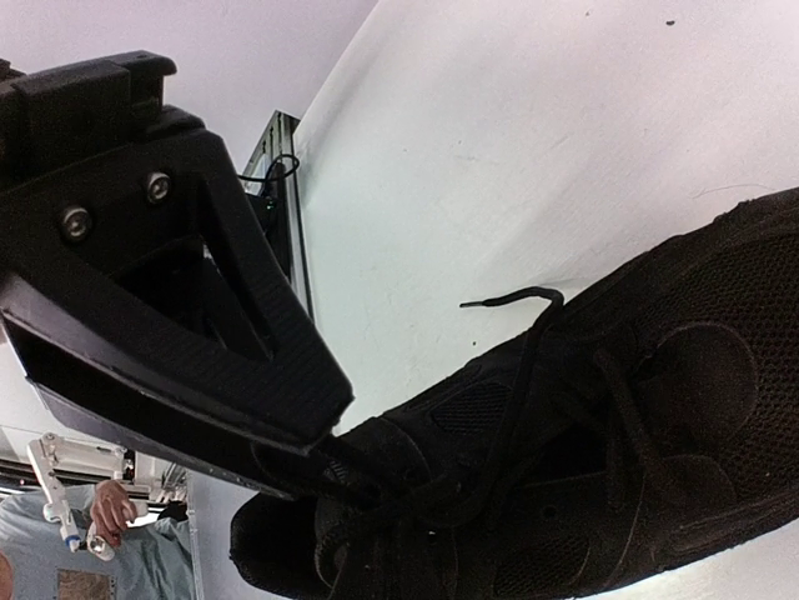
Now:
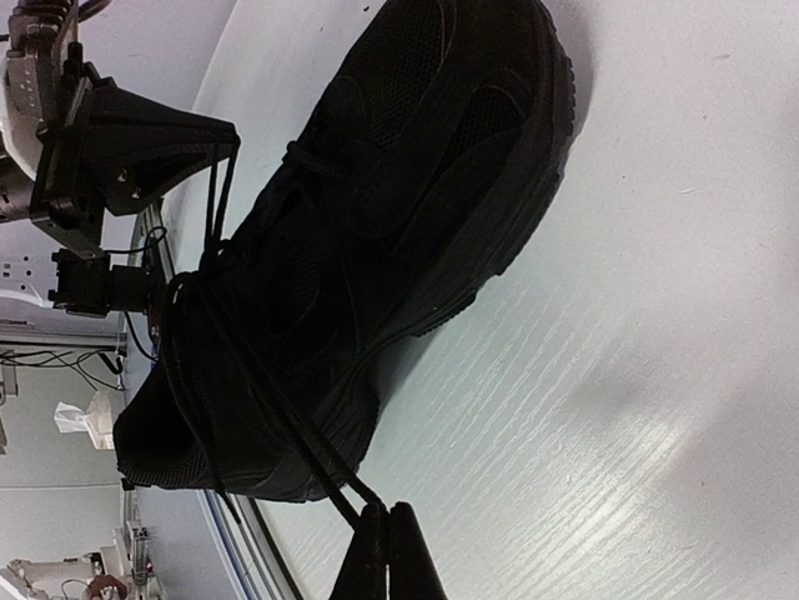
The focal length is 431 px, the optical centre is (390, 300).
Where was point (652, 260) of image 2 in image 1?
out of view
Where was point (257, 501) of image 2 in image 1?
hidden
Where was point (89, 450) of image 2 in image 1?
hidden
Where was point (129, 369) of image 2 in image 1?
hidden
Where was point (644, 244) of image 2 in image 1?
out of view
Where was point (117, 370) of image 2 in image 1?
hidden
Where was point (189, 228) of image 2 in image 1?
[331, 174]
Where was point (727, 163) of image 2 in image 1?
out of view
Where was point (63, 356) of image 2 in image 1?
hidden
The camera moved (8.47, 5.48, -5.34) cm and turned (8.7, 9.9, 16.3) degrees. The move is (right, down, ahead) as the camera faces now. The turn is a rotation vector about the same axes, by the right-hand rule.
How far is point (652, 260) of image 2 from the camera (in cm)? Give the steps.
Match in image 1: out of view, so can't triangulate
Depth ~ 11.9 cm
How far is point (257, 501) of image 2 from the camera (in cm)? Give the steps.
Match in image 1: hidden, so can't triangulate
Depth ~ 30.4 cm
